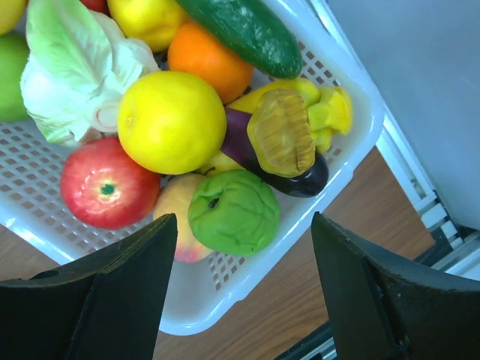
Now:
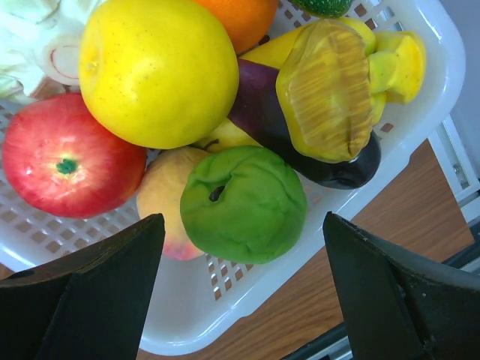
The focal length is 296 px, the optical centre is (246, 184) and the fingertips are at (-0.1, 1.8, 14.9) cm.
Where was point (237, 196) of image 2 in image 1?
[228, 204]
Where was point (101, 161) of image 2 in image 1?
[131, 185]
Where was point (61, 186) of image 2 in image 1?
[103, 203]
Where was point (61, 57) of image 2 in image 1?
[103, 114]
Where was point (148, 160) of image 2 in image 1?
[160, 185]
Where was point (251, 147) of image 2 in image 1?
[237, 170]
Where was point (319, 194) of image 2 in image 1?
[290, 202]
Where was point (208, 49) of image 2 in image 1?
[204, 107]
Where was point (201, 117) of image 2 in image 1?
[201, 151]
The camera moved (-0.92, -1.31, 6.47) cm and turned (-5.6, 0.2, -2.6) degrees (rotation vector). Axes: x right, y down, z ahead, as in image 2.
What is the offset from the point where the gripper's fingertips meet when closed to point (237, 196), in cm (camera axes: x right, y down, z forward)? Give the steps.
In image 1: (228, 204)
Lens distortion: small
Corrected for the turn = (228, 204) rotated by (5.6, -0.2, 2.6) degrees = (227, 174)
Shift in y = 174 - 196 = -22 px
Pixels from centre = 174 - 184 = -10 px
Depth = (focal length * move down - pixels from centre * move ahead) / shift = (296 * (-1.31) - (-10) * 6.47) / (-22) = (-387.76 - (-64.7)) / (-22) = -323.06 / (-22) = 14.7 cm
Right of the camera = (x - centre x) * depth / focal length = (237 - 246) * 14.7 / 296 = -0.4 cm
Down from the camera = (y - centre y) * depth / focal length = (196 - 184) * 14.7 / 296 = 0.6 cm
Offset = (right, down, depth) - fingertips = (-0.4, 0.6, 14.7) - (-0.1, 1.8, 14.9) = (-0.3, -1.2, -0.2) cm
Between the fingers? maybe
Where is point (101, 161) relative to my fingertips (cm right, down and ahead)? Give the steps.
In image 1: (131, 185)
Lens distortion: small
Corrected for the turn = (131, 185) rotated by (5.6, -0.2, 2.6) degrees = (130, 151)
Shift in x = 130 - 101 = 29 px
Pixels from centre = 130 - 246 = -116 px
Depth = (focal length * move right - pixels from centre * move ahead) / shift = (296 * (-0.92) - (-116) * 6.47) / 29 = (-272.32 - (-750.52)) / 29 = 478.2 / 29 = 16.5 cm
Right of the camera = (x - centre x) * depth / focal length = (101 - 246) * 16.5 / 296 = -8.1 cm
Down from the camera = (y - centre y) * depth / focal length = (161 - 184) * 16.5 / 296 = -1.3 cm
Offset = (right, down, depth) - fingertips = (-8.1, -1.3, 16.5) - (-0.1, 1.8, 14.9) = (-8.0, -3.1, 1.6) cm
Between the fingers? no
